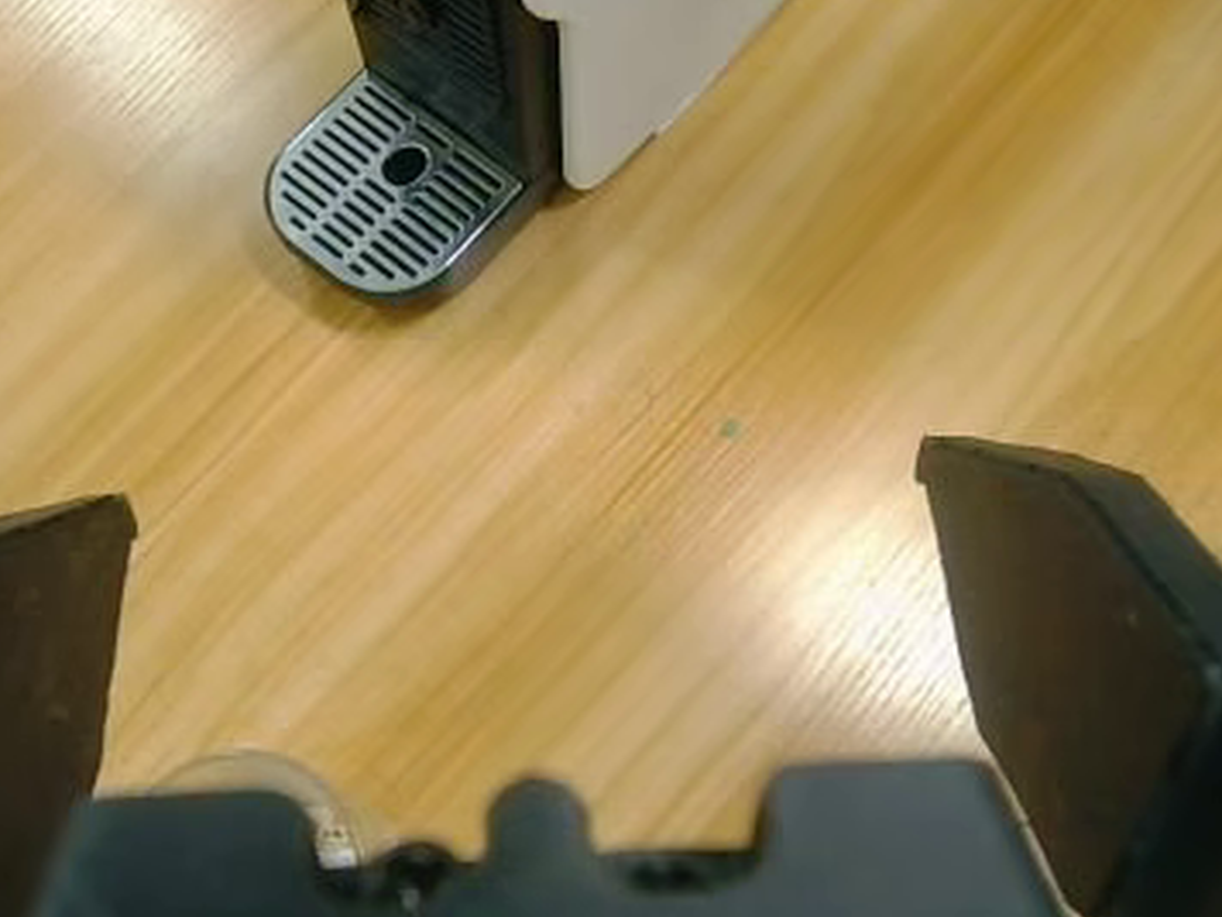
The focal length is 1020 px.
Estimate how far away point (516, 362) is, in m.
0.391
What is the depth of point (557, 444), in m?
0.382
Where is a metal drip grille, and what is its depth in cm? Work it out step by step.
Pixel: (382, 194)
Edges: (327, 272), (438, 124)
Span in the image = sqrt((438 - 327)**2 + (272 - 124)**2) = 185 px
Physical span ~ 7.4 cm
Depth = focal length * physical span / span in the image = 1020 * 7.4 / 185 = 40.8 cm
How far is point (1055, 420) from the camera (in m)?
0.375
